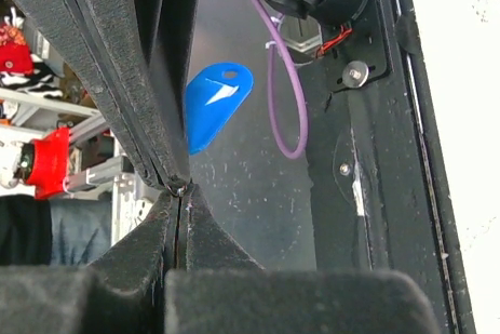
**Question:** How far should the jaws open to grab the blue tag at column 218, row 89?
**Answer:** 1.7 centimetres

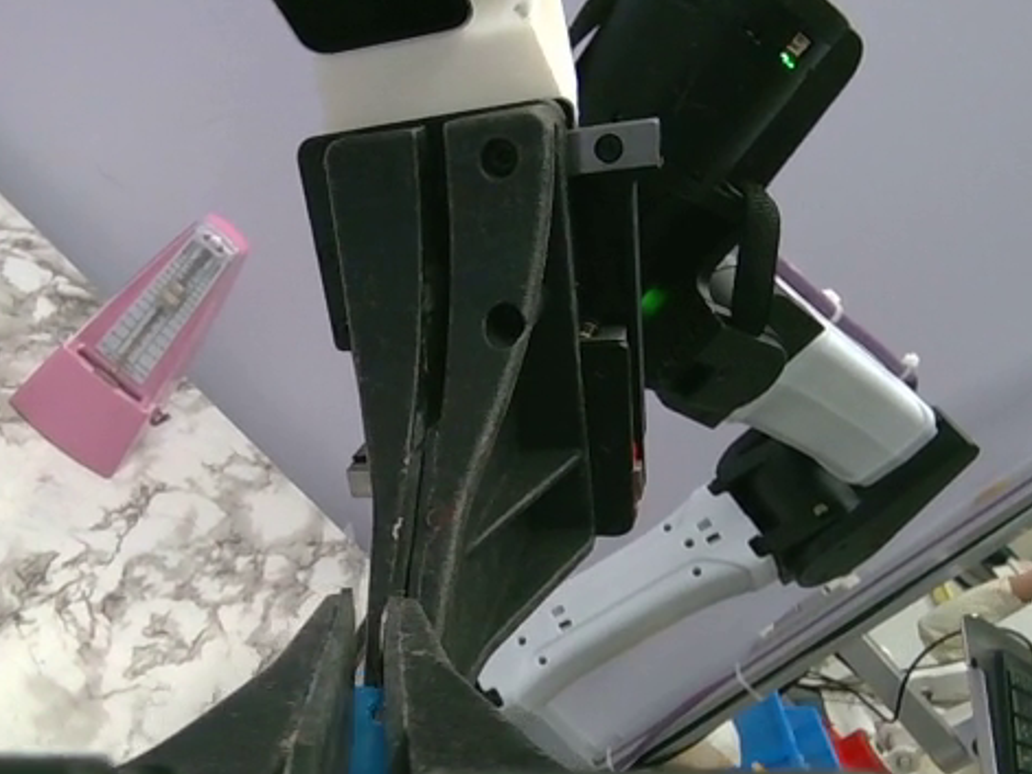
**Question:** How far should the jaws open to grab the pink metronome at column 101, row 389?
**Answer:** 7.1 centimetres

